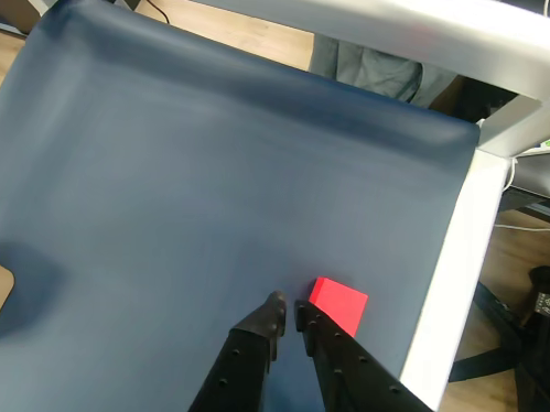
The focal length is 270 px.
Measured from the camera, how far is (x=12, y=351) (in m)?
0.158

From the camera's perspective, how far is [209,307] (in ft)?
0.572

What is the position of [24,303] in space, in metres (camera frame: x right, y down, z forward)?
(-0.172, 0.067, 0.165)

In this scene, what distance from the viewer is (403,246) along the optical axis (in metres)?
0.192

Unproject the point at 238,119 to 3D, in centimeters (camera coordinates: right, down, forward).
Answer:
(-2.7, -6.3, 20.2)

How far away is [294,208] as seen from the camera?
19.2 centimetres

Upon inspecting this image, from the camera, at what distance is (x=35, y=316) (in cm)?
16.4

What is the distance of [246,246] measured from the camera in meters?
0.185

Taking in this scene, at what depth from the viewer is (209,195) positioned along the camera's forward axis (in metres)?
0.190

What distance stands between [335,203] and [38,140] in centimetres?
22.2

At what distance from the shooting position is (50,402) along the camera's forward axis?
154mm

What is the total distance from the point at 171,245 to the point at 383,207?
0.149 m

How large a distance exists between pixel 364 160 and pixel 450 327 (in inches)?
4.87

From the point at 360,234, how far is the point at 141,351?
0.546 feet

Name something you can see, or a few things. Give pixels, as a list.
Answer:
- red cube (340, 304)
